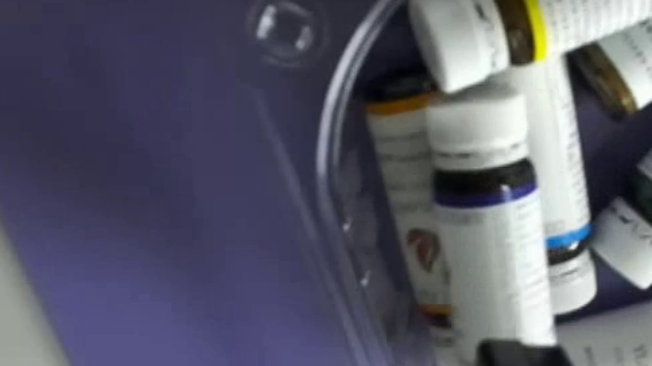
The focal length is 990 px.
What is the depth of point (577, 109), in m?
0.244
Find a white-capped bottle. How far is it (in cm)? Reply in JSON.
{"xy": [645, 349], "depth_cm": 25.6}
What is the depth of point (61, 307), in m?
0.270
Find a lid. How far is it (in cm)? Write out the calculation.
Position in the image: (454, 12)
Endpoints: (419, 47), (500, 14)
Apparent size = √((500 − 419)² + (47 − 14)²) = 87 px
True size ≈ 1.7 cm
Distance from the camera = focal length × true size / apparent size = 990 × 1.7 / 87 = 19.3 cm
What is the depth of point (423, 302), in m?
0.254
